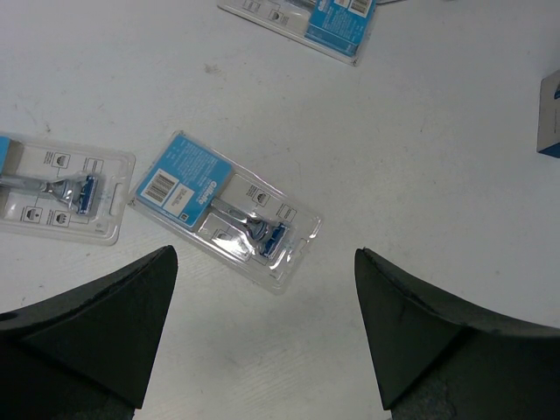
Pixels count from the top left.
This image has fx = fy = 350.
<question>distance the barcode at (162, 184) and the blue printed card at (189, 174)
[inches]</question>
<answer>~1.2 inches.</answer>
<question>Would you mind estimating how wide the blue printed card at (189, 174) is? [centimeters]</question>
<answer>~6.9 centimeters.</answer>
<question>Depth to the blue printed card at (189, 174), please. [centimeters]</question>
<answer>~36.0 centimeters.</answer>
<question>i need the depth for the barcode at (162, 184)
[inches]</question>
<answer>~14.0 inches.</answer>
